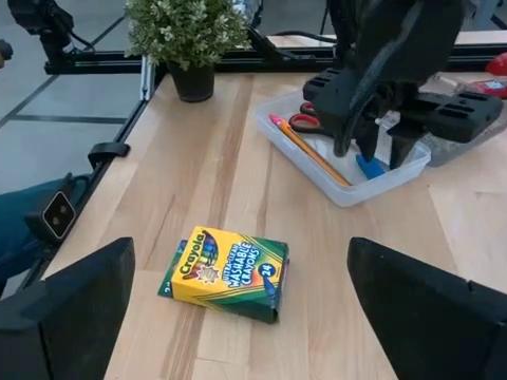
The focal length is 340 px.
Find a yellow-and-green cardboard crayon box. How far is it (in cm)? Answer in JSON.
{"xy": [225, 273], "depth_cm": 31.7}
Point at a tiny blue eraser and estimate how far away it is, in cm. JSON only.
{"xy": [371, 168], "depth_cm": 41.7}
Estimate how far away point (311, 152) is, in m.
0.455
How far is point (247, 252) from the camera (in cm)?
33.2
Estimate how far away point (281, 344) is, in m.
0.292
